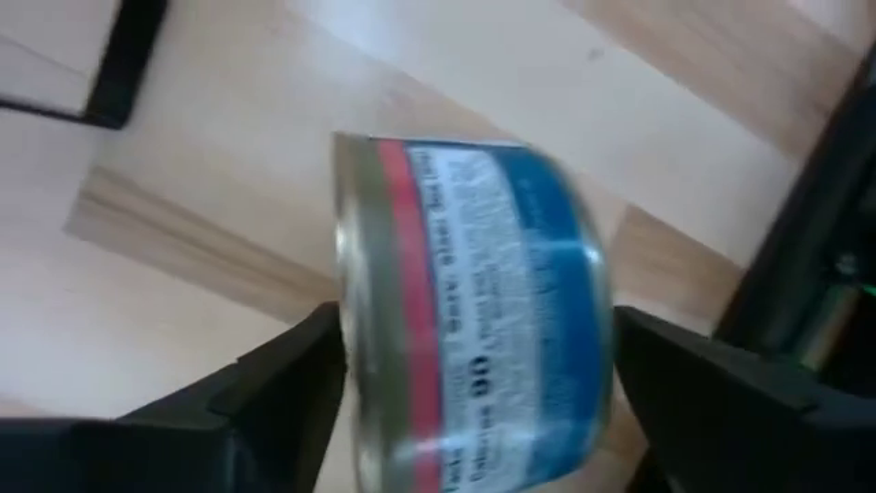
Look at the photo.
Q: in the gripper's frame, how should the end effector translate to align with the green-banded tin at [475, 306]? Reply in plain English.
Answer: You'd go 5 millimeters to the left and 20 millimeters up.
